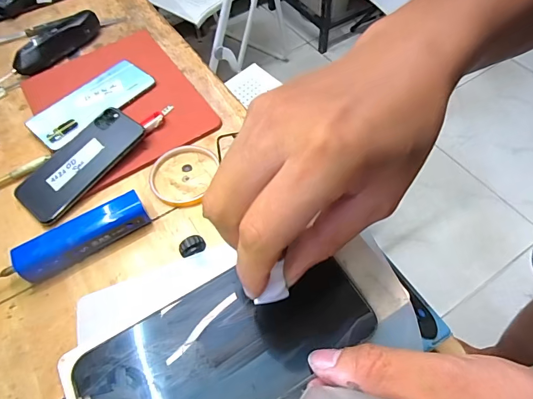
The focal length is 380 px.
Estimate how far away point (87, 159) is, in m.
0.44
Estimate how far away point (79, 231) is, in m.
0.37
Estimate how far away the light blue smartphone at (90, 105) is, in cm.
50.4
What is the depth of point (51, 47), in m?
0.55
